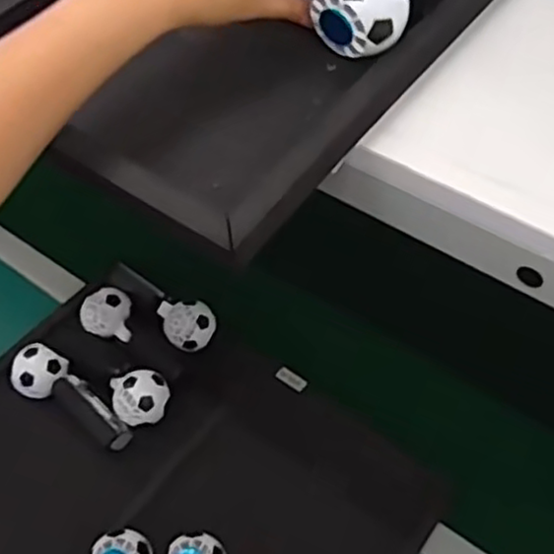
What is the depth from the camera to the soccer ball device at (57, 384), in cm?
83.2
